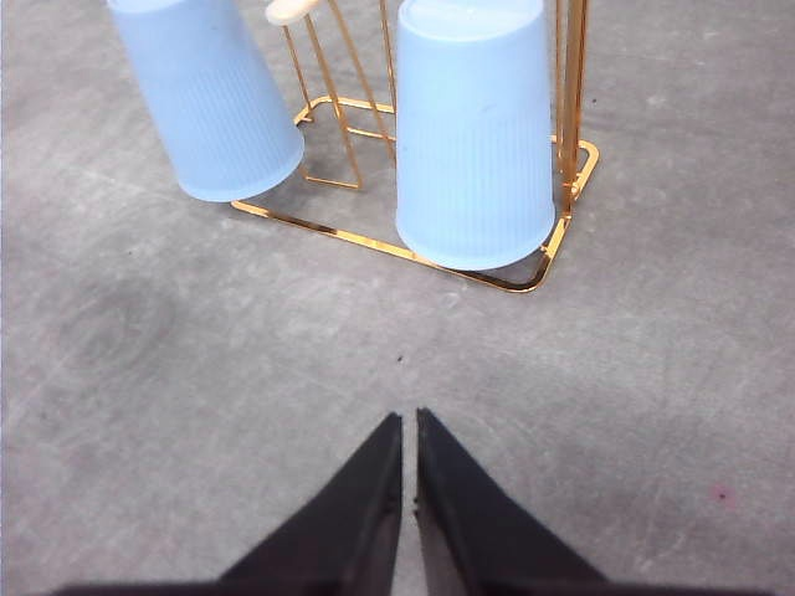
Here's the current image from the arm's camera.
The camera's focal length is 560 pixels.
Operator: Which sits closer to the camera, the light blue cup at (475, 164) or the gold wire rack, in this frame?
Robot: the light blue cup
